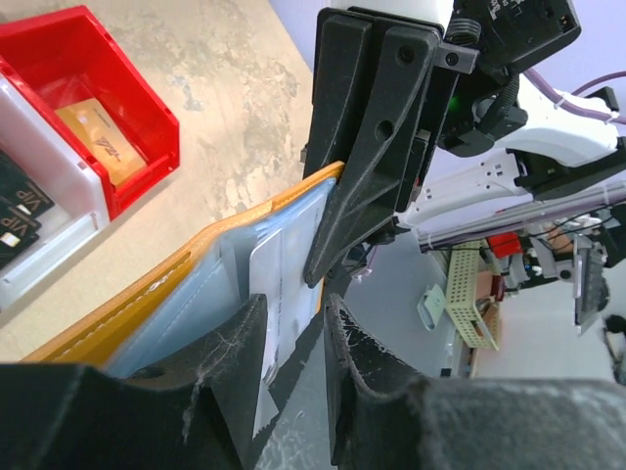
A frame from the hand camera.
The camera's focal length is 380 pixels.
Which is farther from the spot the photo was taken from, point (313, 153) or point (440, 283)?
point (440, 283)
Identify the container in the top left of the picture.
It is a red open bin with a small orange-tan item inside.
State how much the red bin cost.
Can't tell from the photo.
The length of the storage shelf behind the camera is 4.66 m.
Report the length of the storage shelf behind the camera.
The storage shelf behind the camera is 4.66 m long.
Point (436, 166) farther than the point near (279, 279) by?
75.0 centimeters
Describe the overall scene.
Black gripper fingers reach in from the bottom toward an open wallet-like item with a tan edge and a pale blue interior, while another black gripper on a robot arm holds its edge. A red bin and a white bin sit on a beige, mottled surface at the left. Behind the arm, a grey floor, a pale yellow basket and other equipment are visible.
